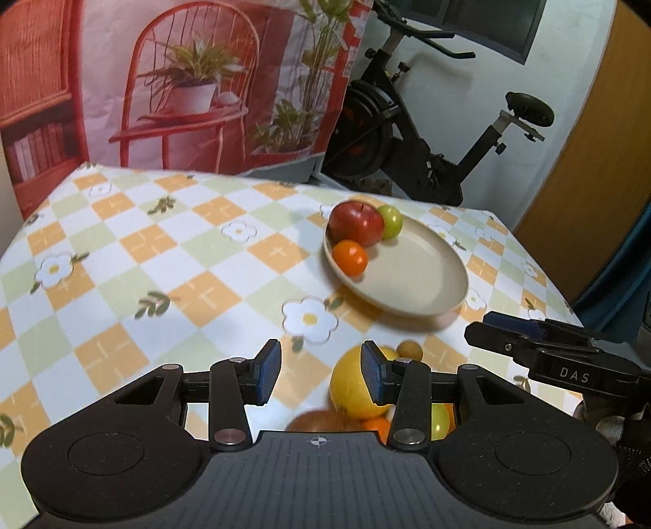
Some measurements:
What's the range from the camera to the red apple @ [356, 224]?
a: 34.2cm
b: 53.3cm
a
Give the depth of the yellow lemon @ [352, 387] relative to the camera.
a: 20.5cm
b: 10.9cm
a
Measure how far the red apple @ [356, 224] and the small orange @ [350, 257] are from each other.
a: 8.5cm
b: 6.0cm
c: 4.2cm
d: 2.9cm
c
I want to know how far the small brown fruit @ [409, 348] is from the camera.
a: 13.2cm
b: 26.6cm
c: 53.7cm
b
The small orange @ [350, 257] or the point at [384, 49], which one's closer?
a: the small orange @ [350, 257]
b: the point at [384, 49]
a
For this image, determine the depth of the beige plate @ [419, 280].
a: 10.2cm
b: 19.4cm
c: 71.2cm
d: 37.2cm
d
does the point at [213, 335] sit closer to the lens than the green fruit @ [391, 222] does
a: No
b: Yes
b
